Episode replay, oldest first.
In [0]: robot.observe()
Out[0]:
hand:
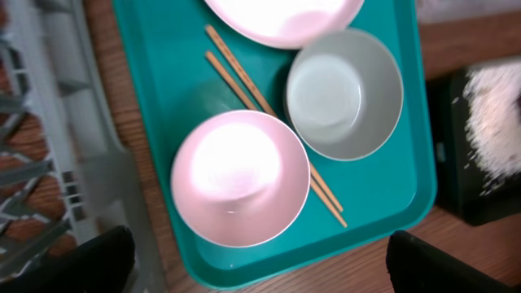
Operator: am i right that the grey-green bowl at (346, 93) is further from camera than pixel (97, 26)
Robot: yes
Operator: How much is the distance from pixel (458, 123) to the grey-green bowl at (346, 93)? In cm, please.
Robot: 16.8 centimetres
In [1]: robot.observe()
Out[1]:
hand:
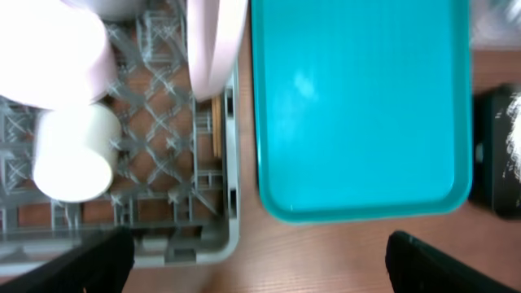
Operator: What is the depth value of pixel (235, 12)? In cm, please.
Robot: 17.5 centimetres
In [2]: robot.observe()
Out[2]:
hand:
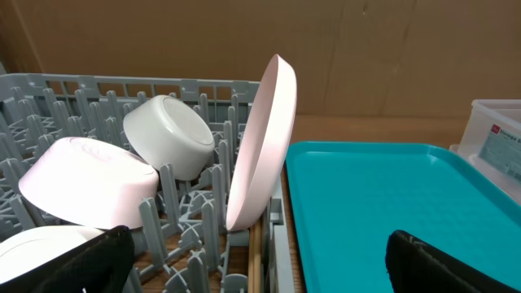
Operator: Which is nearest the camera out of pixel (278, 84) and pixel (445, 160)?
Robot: pixel (278, 84)
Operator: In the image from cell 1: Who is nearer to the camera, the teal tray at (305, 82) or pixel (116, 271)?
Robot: pixel (116, 271)
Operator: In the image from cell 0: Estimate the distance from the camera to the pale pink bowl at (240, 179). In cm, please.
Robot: 27.1 centimetres
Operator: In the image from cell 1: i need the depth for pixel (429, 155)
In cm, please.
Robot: 37.8 centimetres
